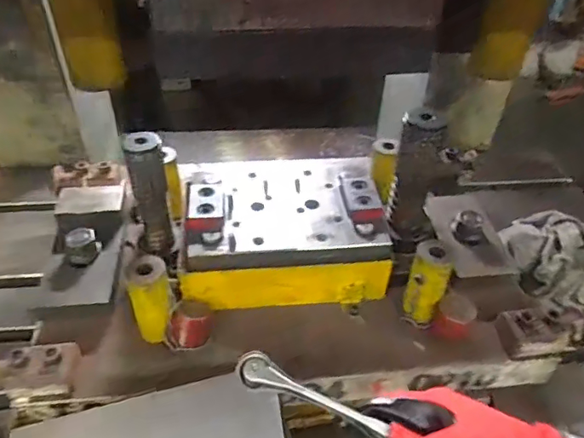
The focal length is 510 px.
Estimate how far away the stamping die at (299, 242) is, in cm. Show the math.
Edge pixels: (183, 241), (391, 241)
Real size ~ 25.4 cm
Size in pixels = 391 - 183 = 208 px
Depth = focal length * real size / size in pixels = 510 * 25.4 / 208 = 62.3 cm
